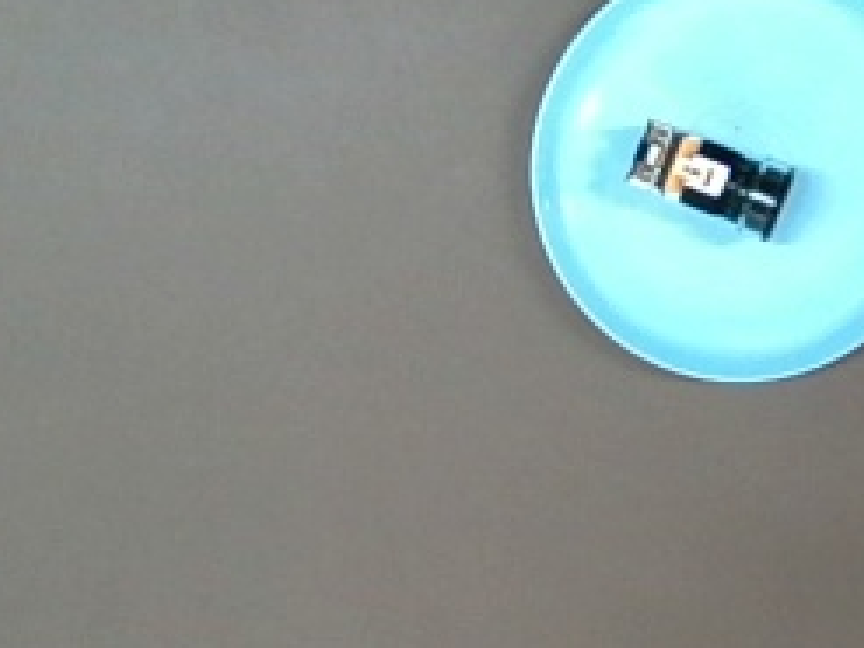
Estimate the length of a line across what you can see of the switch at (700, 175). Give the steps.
True span ≈ 6.5 cm
Endpoints: (639, 152), (783, 206)
Span in pixels = √((783 − 639)² + (206 − 152)²) = 154 px
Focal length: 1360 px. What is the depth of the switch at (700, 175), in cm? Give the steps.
Depth = focal length × true span / span in pixels = 1360 × 6.5 / 154 = 57.4 cm
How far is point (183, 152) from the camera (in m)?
0.615
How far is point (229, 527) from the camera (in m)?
0.646
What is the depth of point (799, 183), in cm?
60.6
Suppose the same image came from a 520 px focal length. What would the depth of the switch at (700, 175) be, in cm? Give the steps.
Depth = focal length × true span / span in pixels = 520 × 6.5 / 154 = 21.9 cm
